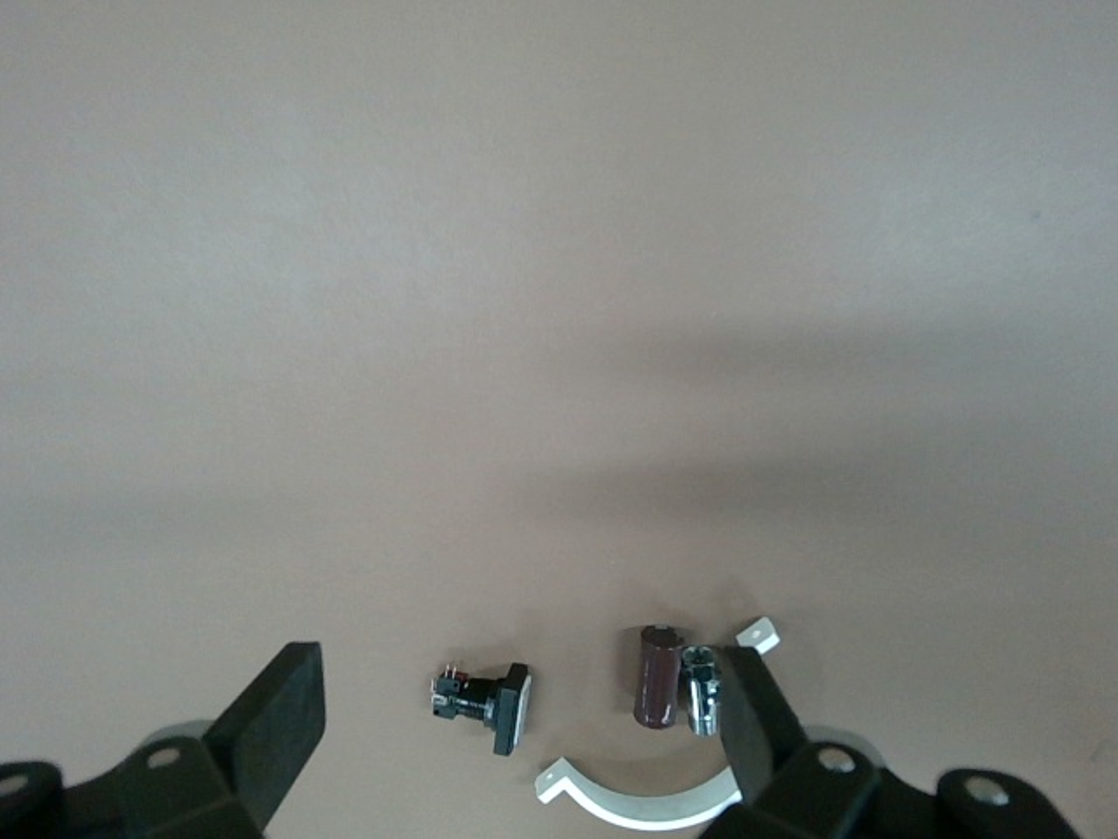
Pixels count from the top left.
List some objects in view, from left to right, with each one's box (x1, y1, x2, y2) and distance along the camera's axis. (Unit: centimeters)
- white curved handle: [535, 617, 779, 832], 47.1 cm
- dark brown cylinder: [634, 624, 685, 729], 44.3 cm
- silver metal cylinder: [681, 647, 720, 738], 44.8 cm

